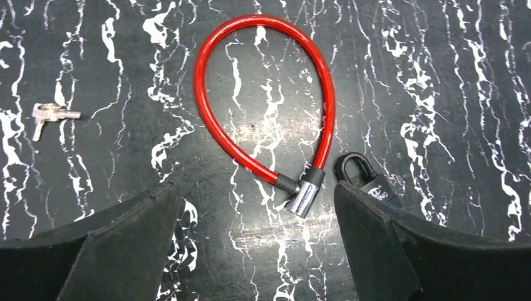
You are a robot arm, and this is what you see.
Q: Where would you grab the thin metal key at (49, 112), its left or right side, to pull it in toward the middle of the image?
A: right
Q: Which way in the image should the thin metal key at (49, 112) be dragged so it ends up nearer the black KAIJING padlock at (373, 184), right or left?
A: right
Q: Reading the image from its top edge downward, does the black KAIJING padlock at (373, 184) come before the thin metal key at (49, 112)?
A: no
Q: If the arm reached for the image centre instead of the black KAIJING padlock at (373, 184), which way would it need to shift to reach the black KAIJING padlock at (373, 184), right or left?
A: right
